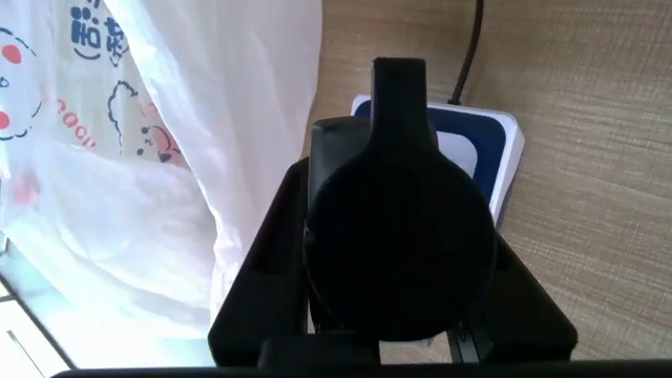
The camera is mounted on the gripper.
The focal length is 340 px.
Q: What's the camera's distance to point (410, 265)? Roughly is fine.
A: 7 centimetres.
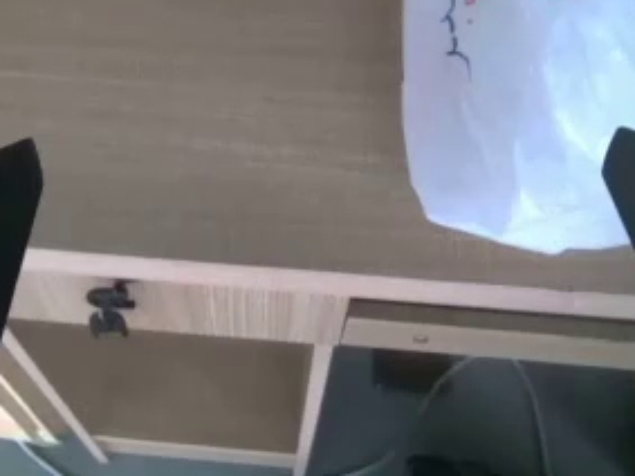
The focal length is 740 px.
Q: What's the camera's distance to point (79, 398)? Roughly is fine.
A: 85 centimetres.
